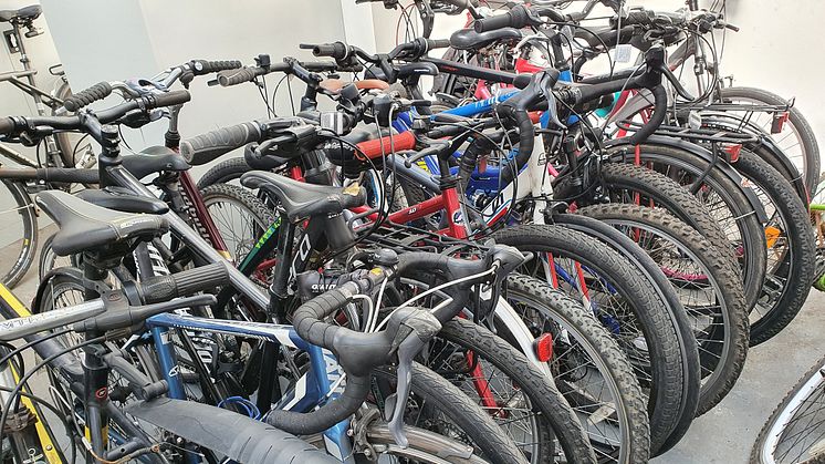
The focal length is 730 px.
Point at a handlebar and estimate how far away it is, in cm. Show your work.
Position in the image: (357, 354)
Edges: (309, 432), (386, 272)
Span in pixels = √((386 − 309)² + (432 − 272)²) = 178 px
Actual span ≈ 19.4 cm
Depth = focal length × actual span ÷ span in pixels = 730 × 19.4 ÷ 178 = 79.6 cm
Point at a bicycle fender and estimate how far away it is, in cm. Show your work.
Position in the image: (705, 157)
Edges: (607, 141), (766, 213)
Span in pixels = √((766 − 607)² + (213 − 141)²) = 175 px
Actual span ≈ 41.1 cm
Depth = focal length × actual span ÷ span in pixels = 730 × 41.1 ÷ 175 = 171.4 cm
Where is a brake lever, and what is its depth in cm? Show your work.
Position in the image: (406, 357)
Edges: (393, 439), (421, 310)
Span in pixels = √((421 − 393)² + (439 − 310)²) = 132 px
Actual span ≈ 14.3 cm
Depth = focal length × actual span ÷ span in pixels = 730 × 14.3 ÷ 132 = 79.1 cm
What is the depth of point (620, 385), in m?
1.23
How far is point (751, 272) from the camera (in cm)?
171.7
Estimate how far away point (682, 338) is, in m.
1.33
